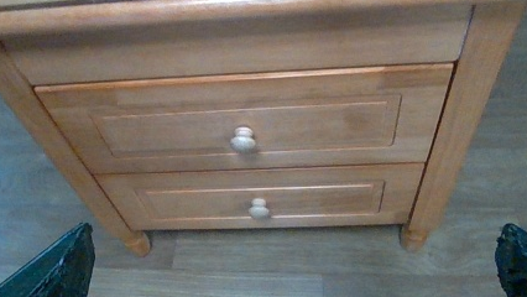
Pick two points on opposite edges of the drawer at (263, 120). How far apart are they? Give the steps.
True span: about 36.5 cm
Opposite edges: (63, 131), (440, 112)
Span in pixels = sqrt((440 - 63)^2 + (131 - 112)^2) = 377 px
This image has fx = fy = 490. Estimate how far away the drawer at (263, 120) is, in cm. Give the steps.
Depth = focal length * true span / span in pixels = 490 * 36.5 / 377 = 47.4 cm
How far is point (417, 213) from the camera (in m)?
0.609
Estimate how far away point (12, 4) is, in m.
0.371
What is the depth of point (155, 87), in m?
0.438
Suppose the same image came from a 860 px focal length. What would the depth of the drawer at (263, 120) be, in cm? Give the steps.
Depth = focal length * true span / span in pixels = 860 * 36.5 / 377 = 83.3 cm
